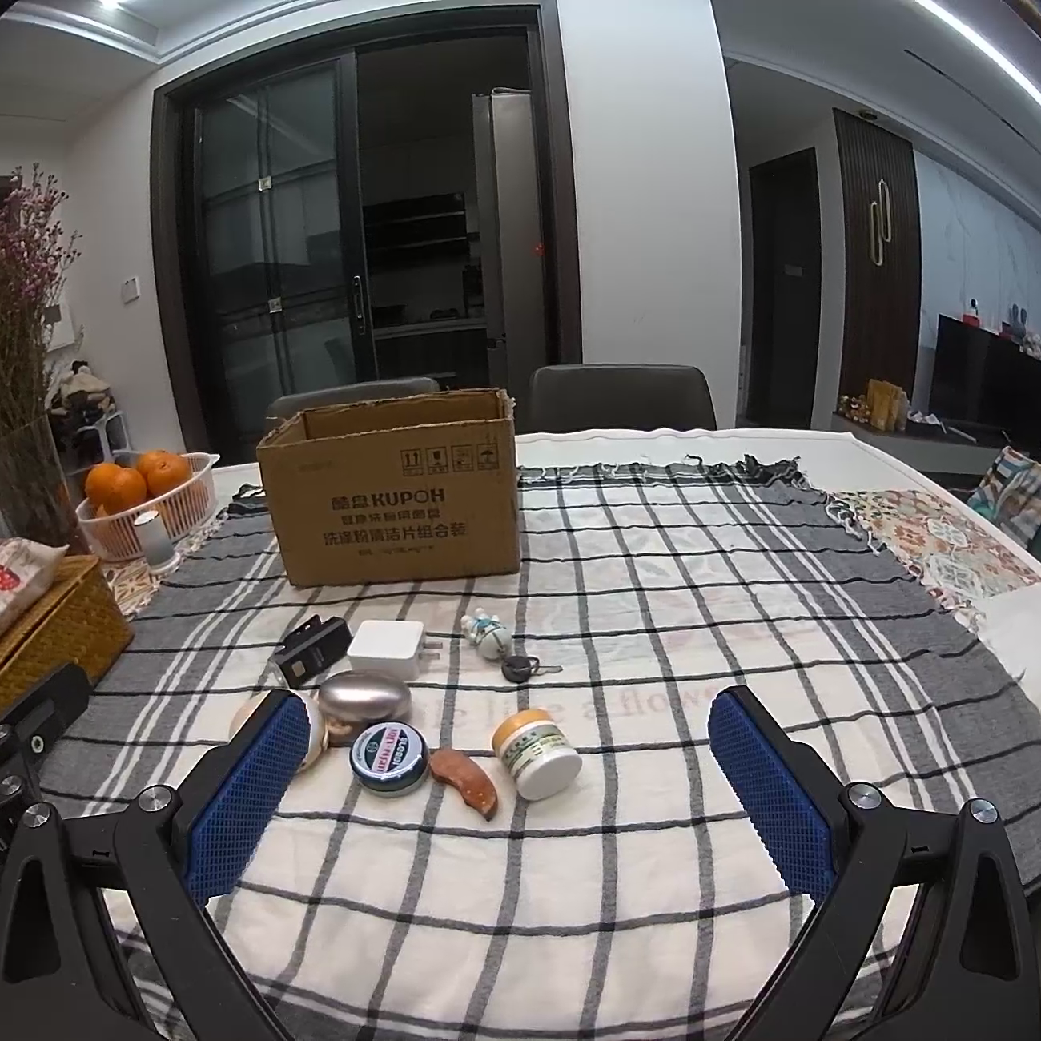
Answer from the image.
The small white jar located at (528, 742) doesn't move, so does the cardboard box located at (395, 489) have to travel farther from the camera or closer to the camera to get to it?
closer

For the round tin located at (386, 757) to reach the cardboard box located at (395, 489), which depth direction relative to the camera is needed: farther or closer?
farther

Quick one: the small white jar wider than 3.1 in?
no

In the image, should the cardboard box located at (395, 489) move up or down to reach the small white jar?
down

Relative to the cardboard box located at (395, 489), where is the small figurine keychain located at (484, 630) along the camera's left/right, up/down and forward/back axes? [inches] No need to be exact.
right by 3 in / down by 4 in / back by 2 in

